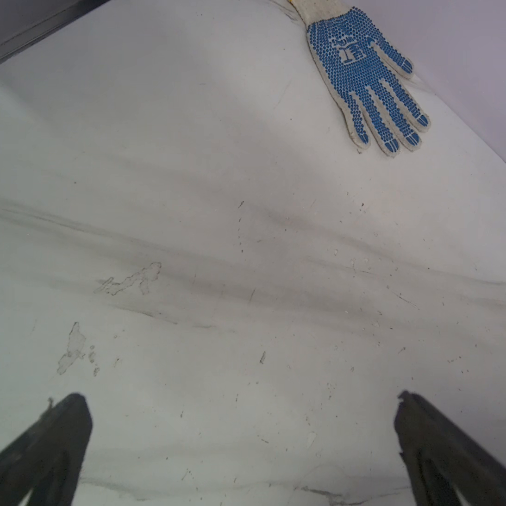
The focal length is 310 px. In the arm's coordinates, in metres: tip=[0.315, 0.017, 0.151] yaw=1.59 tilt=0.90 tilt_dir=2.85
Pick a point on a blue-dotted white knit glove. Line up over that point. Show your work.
Blue-dotted white knit glove: at (359, 66)
Where the gripper would land: (177, 386)
Error right in the image ≈ 0.187 m
Error up in the image ≈ 0.321 m
Image right, in the arm's axes = (cos(yaw), sin(yaw)) = (cos(1.59), sin(1.59)) = (-0.019, 1.000)
Image up, in the arm's axes = (-sin(yaw), cos(yaw)) = (-1.000, -0.019)
Move = error right × image right + error up × image up = 0.187 × (-0.019, 1.000) + 0.321 × (-1.000, -0.019) = (-0.325, 0.181) m
Target = tip + move = (0.315, 0.017) + (-0.325, 0.181) = (-0.010, 0.198) m
Distance to move = √((-0.325)² + 0.181²) = 0.372 m
Already lined up (within 0.02 m)? 0.372 ≥ 0.02, so no
